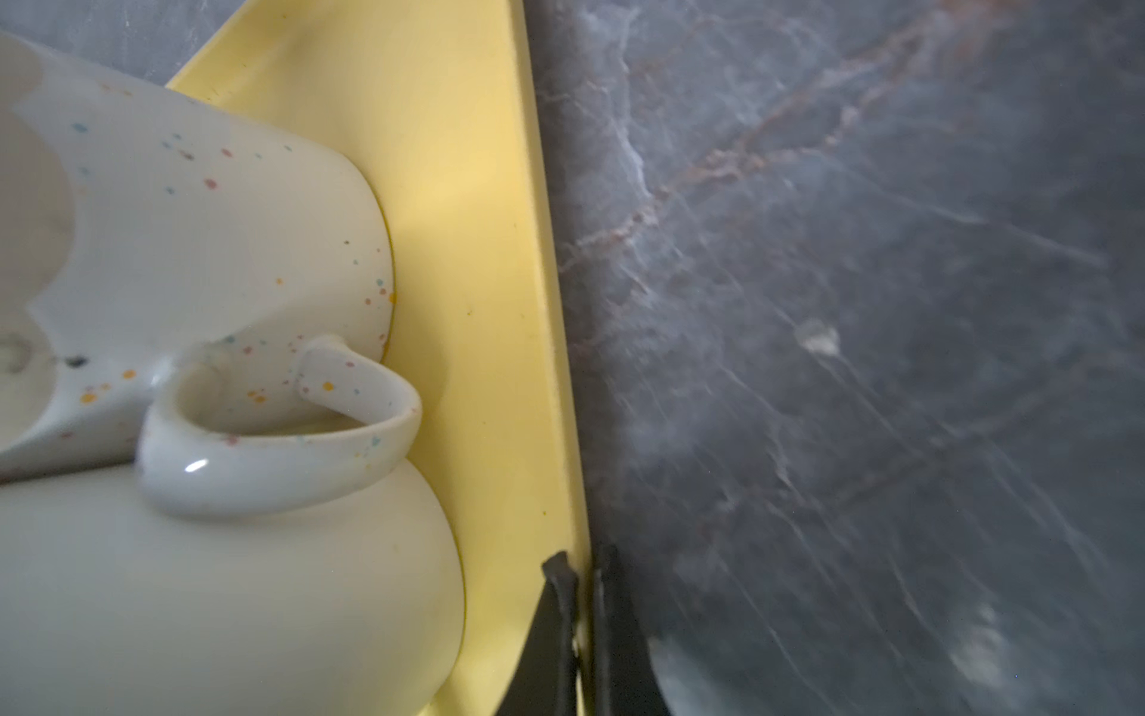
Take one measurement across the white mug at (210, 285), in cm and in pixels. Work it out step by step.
True size ≈ 8.3 cm
Edges: (210, 107), (210, 516)
Apparent size = 516 − 107 = 409 px
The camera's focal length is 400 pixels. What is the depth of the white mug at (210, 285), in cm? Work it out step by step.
Distance = focal length × true size / apparent size = 400 × 8.3 / 409 = 8.1 cm
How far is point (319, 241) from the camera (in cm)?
10.0
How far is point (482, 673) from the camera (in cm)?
10.8
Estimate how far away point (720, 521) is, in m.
0.09
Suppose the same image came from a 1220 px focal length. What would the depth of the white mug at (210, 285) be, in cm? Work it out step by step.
Distance = focal length × true size / apparent size = 1220 × 8.3 / 409 = 24.8 cm
